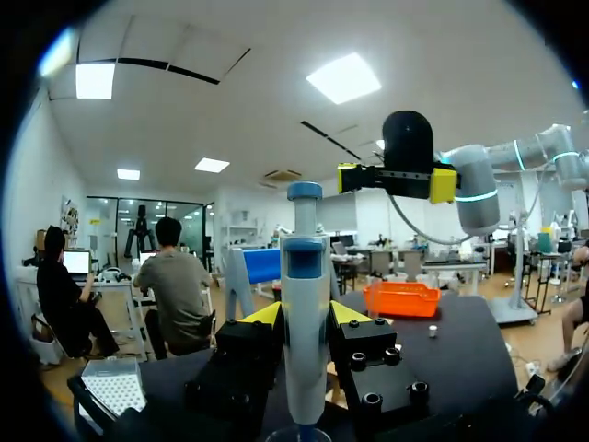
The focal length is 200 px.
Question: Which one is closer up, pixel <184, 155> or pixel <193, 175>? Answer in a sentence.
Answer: Comparing how far pixel <184, 155> and pixel <193, 175> are from the camera, the nearer is pixel <184, 155>.

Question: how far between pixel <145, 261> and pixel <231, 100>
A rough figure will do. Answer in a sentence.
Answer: From pixel <145, 261> to pixel <231, 100> it is 1.9 m.

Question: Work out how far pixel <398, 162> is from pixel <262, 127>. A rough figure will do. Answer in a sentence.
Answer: Between pixel <398, 162> and pixel <262, 127>, the distance is 2.7 m.

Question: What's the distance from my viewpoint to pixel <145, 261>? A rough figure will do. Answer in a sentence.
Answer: Pixel <145, 261> is at a depth of 0.9 m.

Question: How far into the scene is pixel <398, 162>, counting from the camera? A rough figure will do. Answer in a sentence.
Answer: The camera sees pixel <398, 162> at a depth of 0.2 m.

